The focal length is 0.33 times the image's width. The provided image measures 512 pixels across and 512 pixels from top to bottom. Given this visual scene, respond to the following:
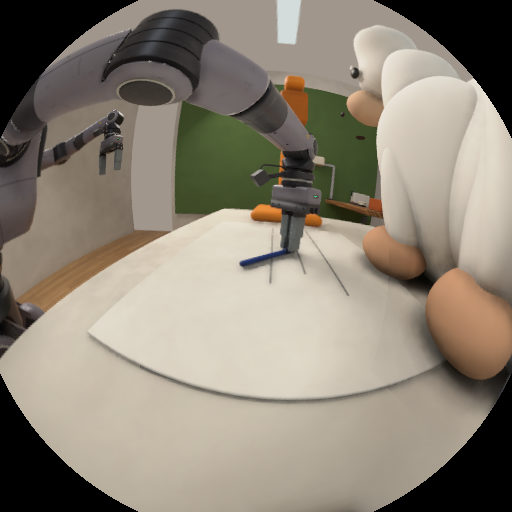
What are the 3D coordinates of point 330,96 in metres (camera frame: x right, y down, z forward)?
(1.128, -2.414, 1.573)

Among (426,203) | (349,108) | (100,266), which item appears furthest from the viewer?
(100,266)

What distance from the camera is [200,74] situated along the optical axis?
7.1cm

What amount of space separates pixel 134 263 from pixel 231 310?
0.244 m

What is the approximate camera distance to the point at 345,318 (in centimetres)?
18.0

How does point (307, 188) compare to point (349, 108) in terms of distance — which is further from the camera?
point (349, 108)

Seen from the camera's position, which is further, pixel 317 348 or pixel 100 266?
pixel 100 266

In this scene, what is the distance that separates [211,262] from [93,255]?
2972mm

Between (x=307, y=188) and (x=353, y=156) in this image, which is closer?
(x=307, y=188)

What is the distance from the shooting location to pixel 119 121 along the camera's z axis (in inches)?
13.12

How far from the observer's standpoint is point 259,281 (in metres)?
0.256

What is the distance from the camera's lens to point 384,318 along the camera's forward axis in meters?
0.173

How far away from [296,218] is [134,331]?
0.317 meters

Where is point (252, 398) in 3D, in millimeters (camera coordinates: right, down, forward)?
(-3, 109, 98)

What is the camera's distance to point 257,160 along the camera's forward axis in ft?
6.988

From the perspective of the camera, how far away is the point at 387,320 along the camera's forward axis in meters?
0.168

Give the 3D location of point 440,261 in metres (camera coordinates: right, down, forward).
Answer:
(0.349, 0.010, 0.183)

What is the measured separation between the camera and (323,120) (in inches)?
69.73

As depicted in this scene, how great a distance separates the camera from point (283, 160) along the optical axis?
296mm

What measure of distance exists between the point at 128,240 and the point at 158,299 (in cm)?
331.4

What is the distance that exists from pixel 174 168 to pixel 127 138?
1.639 metres

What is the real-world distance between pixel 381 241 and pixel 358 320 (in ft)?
0.676

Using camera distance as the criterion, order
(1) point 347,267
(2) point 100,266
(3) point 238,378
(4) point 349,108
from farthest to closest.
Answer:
1. (2) point 100,266
2. (4) point 349,108
3. (1) point 347,267
4. (3) point 238,378
